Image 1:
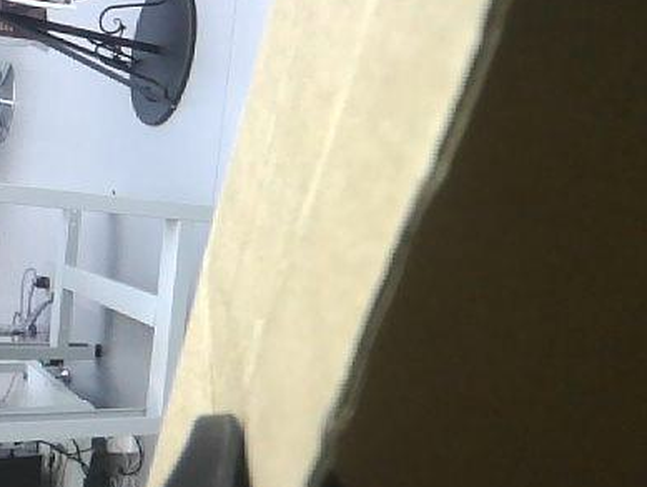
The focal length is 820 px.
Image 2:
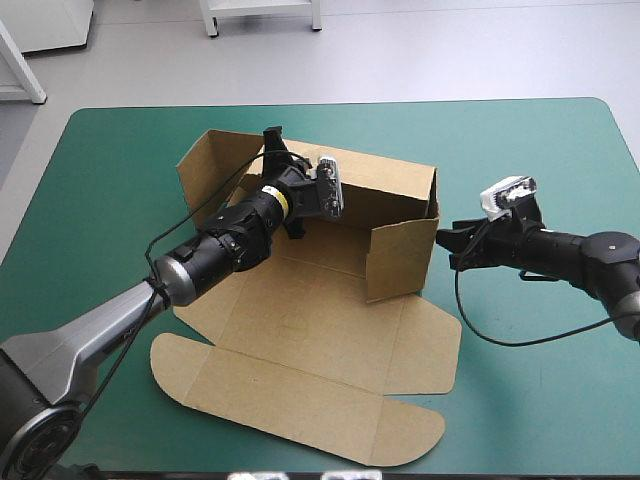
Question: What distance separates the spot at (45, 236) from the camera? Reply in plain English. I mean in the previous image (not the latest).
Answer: Roughly 3.81 m from the viewpoint.

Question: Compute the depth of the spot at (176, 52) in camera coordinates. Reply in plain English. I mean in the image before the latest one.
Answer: 2.67 m, roughly.

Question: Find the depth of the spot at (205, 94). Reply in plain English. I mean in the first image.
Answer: About 2.53 m from the camera.

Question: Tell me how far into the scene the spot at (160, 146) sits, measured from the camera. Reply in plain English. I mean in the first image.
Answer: About 2.79 m from the camera.

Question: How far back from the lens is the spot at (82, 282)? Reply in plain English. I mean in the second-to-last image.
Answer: The camera is 3.14 m from the spot at (82, 282).

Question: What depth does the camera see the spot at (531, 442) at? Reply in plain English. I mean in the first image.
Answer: That's 0.22 m.

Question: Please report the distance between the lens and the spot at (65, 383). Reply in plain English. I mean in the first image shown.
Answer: Around 3.49 m.

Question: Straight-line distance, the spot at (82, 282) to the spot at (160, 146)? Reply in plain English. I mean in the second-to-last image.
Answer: That's roughly 0.71 m.

